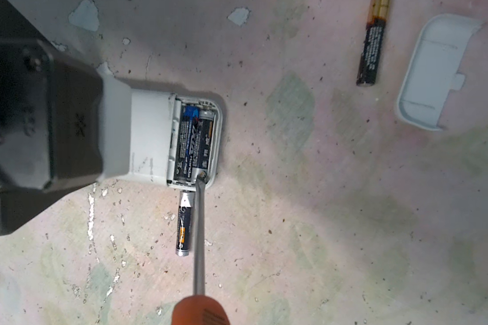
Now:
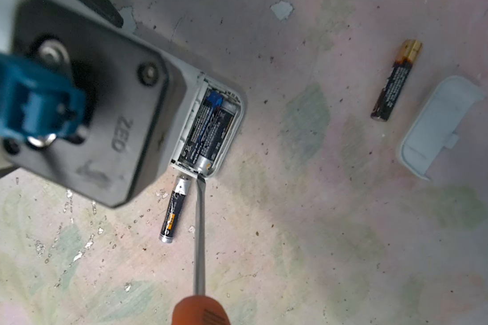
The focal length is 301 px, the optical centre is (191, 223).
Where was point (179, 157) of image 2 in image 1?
[173, 175]
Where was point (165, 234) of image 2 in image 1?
[180, 249]
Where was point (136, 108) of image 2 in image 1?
moved
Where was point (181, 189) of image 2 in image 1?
[185, 202]
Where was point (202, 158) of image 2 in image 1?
[195, 169]
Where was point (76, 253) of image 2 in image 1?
[108, 289]
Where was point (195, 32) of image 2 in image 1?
[165, 63]
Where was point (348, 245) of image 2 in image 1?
[370, 221]
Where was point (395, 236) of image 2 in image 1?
[422, 198]
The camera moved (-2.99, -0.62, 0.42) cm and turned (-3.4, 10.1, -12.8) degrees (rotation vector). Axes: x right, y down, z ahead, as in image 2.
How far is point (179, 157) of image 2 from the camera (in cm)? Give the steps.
Same point in image 1: (173, 175)
Lens distortion: small
Corrected for the turn = (173, 175) rotated by (3.4, -10.1, 12.8) degrees = (132, 146)
Disparity in x = 132 - 179 = -47 px
Pixels from centre = 132 - 191 = -59 px
Depth = (focal length * move right - pixels from centre * move ahead) / disparity = (301 * (-2.99) - (-59) * 0.42) / (-47) = (-899.99 - (-24.78)) / (-47) = -875.21 / (-47) = 18.6 cm
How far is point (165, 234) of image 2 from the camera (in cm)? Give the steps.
Same point in image 1: (180, 249)
Lens distortion: small
Corrected for the turn = (180, 249) rotated by (3.4, -10.1, 12.8) degrees = (123, 222)
Disparity in x = 123 - 165 = -42 px
Pixels from centre = 123 - 191 = -68 px
Depth = (focal length * move right - pixels from centre * move ahead) / disparity = (301 * (-2.99) - (-68) * 0.42) / (-42) = (-899.99 - (-28.56)) / (-42) = -871.43 / (-42) = 20.7 cm
